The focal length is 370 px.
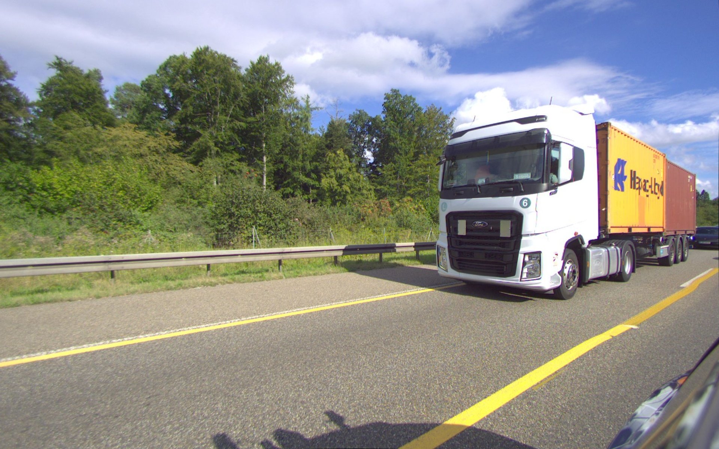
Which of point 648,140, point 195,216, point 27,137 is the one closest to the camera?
point 648,140

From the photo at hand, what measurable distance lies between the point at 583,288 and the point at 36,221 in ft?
53.8

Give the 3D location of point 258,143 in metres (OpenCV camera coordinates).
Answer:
(-17.25, -13.28, 66.49)

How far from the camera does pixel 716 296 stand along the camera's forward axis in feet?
24.8

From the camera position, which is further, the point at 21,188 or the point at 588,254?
the point at 21,188

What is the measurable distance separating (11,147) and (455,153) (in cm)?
6448

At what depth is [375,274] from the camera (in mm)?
10260

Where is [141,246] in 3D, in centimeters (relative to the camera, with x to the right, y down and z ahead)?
(-637, 74, 1111)

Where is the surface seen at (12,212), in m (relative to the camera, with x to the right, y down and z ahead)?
(-12.19, -0.27, 13.24)

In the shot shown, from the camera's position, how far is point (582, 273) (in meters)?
7.89

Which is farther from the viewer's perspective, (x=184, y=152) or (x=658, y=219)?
(x=184, y=152)

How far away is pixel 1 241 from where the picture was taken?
10770 mm

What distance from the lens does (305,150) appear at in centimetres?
7306

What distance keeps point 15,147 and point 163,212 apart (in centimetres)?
5026

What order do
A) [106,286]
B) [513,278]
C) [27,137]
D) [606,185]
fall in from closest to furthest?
[513,278] < [106,286] < [606,185] < [27,137]

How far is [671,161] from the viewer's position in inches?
512

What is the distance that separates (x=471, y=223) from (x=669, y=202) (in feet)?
32.5

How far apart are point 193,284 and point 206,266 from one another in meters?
2.54

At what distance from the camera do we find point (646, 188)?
1080 centimetres

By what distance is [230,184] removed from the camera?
22302 mm

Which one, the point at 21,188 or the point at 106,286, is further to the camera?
the point at 21,188

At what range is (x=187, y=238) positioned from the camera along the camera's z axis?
642 inches

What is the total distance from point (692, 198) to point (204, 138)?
46545mm
